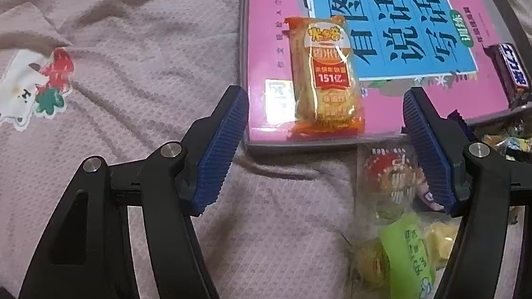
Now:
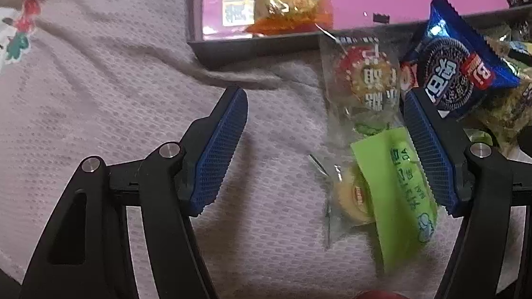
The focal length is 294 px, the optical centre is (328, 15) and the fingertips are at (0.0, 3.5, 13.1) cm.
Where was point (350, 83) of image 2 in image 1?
[379, 183]
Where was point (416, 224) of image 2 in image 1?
[419, 286]
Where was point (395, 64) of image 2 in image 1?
[415, 167]
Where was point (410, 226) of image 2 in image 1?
[414, 287]
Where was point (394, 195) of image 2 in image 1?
[405, 266]
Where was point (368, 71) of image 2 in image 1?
[395, 175]
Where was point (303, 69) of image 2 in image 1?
[339, 167]
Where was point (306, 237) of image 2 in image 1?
[331, 294]
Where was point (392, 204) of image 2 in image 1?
[403, 272]
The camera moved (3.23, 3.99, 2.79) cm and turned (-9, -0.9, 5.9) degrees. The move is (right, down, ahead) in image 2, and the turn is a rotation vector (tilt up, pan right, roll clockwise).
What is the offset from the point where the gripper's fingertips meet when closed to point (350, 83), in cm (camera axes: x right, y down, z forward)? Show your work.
Same point in image 1: (379, 183)
Lens distortion: too large to triangulate
Depth by eye: about 14.2 cm
Right of the camera = (x - centre x) * depth / focal length = (350 - 328) * 14.2 / 294 = 1.1 cm
Down from the camera = (y - centre y) * depth / focal length = (83 - 15) * 14.2 / 294 = 3.3 cm
Offset = (right, down, depth) - fingertips = (1.1, 3.3, 14.2) - (0.0, 3.5, 13.1) = (1.1, -0.2, 1.1) cm
Is that point where the fingertips would close? maybe
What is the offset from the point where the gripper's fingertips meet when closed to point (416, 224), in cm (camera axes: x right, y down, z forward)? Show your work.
Same point in image 1: (419, 286)
Lens distortion: too large to triangulate
Depth by eye: about 11.5 cm
Right of the camera: about 4.4 cm
Down from the camera: about 10.5 cm
Offset = (right, down, depth) - fingertips = (4.4, 10.5, 11.5) - (0.0, 3.5, 13.1) = (4.4, 7.0, -1.6) cm
Is that point where the fingertips would close? no
